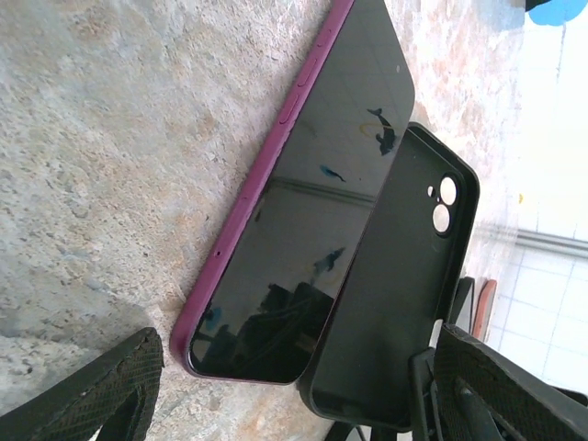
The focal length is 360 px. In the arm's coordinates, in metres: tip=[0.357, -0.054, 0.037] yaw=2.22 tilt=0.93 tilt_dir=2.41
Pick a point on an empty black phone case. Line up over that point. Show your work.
Empty black phone case: at (395, 294)
Going straight down, the gripper lands at: (235, 315)
Error right in the picture ≈ 0.101 m
Error up in the picture ≈ -0.037 m (measured in the arm's xy plane; from this camera angle, the point appears above the landing spot)
Picture right, in the arm's axes = (cos(yaw), sin(yaw)) = (cos(2.22), sin(2.22)) = (-0.605, 0.797)
Picture up, in the arm's axes = (-sin(yaw), cos(yaw)) = (-0.797, -0.605)
Move = error right * picture right + error up * picture up = 0.101 * (-0.605, 0.797) + (-0.037) * (-0.797, -0.605) = (-0.032, 0.103) m
Goal = tip + move = (0.357, -0.054) + (-0.032, 0.103) = (0.325, 0.049) m
Length of the move = sqrt((-0.032)^2 + 0.103^2) = 0.108 m
Lined up already (within 0.02 m)? 0.108 >= 0.02, so no
